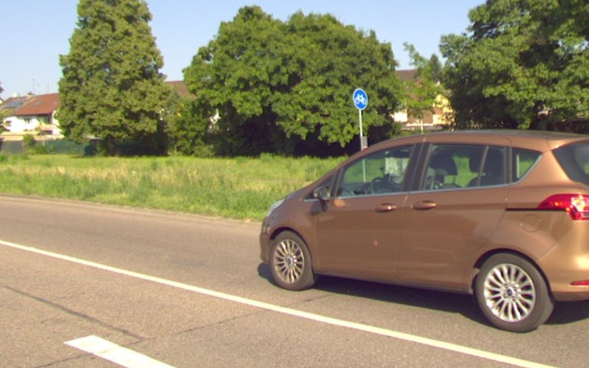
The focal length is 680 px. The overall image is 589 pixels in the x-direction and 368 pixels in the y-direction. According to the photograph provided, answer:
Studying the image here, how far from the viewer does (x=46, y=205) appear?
17.6 metres

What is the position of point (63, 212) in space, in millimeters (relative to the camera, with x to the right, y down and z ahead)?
(-5074, 598, 15474)

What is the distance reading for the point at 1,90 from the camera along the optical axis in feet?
238

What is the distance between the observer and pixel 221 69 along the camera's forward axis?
4423 cm

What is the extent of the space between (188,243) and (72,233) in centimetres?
251

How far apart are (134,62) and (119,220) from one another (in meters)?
44.7

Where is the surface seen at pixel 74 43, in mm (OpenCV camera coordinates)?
(-17869, -11251, 56178)

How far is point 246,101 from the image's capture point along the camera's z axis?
43498mm

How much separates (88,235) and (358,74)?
34.9 m

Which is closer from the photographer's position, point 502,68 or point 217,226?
point 217,226

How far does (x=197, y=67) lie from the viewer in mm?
48114

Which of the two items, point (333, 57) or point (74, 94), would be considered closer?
point (333, 57)

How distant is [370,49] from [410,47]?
3975 mm

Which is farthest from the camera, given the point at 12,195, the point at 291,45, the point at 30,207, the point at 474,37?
the point at 291,45

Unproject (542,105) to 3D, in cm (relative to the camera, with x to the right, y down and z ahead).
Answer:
(1554, -475, 4143)

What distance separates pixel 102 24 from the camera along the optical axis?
186ft

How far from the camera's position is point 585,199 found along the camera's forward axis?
4.74 metres

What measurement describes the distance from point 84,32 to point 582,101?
40928 mm

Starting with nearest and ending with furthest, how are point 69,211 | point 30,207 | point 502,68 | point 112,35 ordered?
point 69,211 → point 30,207 → point 502,68 → point 112,35

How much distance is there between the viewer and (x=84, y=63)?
184ft

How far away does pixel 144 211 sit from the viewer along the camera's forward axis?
14.9m

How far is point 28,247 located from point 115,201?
20.6ft

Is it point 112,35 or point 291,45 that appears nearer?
point 291,45
